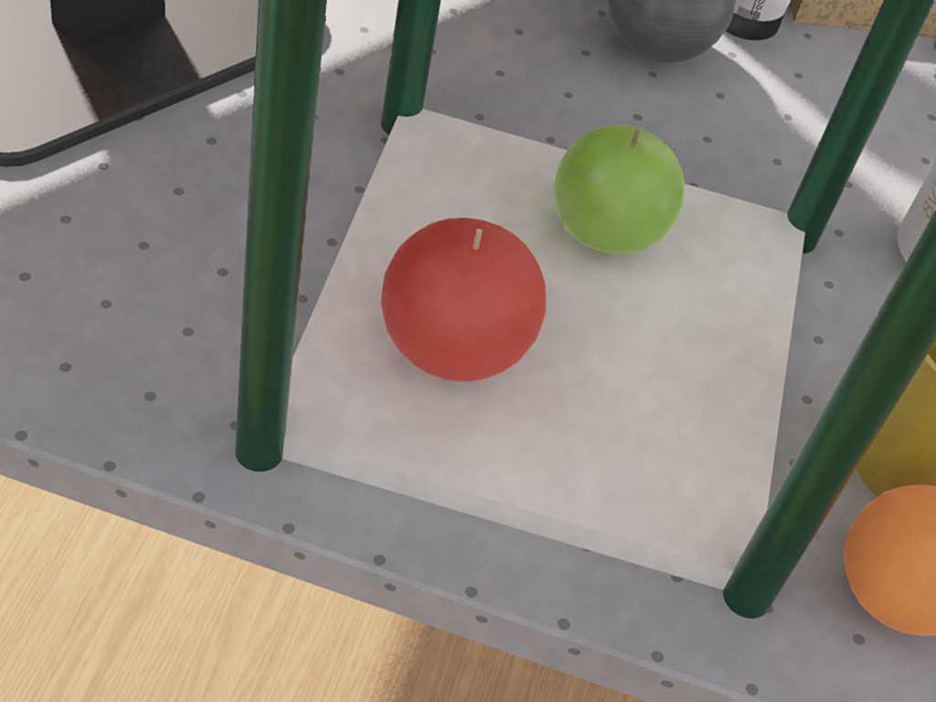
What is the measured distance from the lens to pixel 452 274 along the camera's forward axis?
0.618 m

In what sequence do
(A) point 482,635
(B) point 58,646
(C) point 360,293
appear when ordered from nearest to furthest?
(A) point 482,635 < (C) point 360,293 < (B) point 58,646

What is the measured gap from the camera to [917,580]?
595mm

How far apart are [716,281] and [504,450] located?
0.158m

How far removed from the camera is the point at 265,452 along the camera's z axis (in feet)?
2.055

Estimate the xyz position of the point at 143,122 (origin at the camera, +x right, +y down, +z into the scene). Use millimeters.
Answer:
(-169, -119, 763)

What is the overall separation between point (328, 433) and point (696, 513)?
0.537ft

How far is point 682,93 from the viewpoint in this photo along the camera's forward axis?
84.5cm

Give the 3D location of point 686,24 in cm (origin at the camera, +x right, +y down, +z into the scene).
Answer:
(12.1, -18.1, 81.1)

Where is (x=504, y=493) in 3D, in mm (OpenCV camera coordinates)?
(16, 61, 631)

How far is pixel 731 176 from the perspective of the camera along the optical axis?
31.71 inches

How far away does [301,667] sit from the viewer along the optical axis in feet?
4.505

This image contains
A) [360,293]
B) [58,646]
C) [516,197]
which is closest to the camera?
[360,293]

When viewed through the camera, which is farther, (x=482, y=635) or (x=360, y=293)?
(x=360, y=293)

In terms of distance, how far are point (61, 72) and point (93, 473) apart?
9.66 inches

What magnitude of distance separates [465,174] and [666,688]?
283 millimetres

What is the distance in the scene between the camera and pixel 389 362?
0.667 m

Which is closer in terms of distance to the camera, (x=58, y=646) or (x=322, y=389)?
(x=322, y=389)

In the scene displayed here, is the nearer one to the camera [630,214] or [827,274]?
[630,214]

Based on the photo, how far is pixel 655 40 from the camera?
2.694ft

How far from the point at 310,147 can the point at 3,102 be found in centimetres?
30.8

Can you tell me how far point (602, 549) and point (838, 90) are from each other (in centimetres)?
37.1

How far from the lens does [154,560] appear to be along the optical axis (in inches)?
55.93
